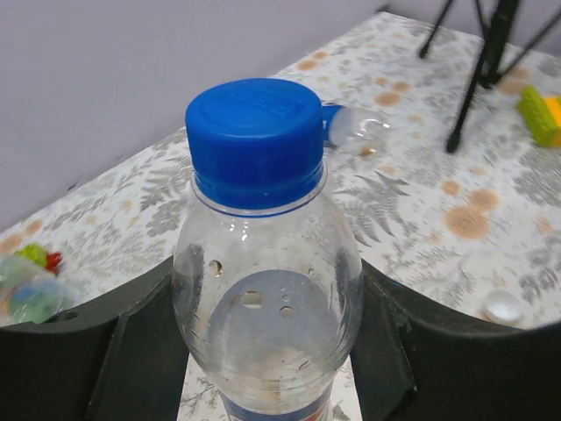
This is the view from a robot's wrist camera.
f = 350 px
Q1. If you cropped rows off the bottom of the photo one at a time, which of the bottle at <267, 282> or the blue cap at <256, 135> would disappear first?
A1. the bottle

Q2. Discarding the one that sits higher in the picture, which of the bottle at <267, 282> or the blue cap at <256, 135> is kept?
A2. the bottle

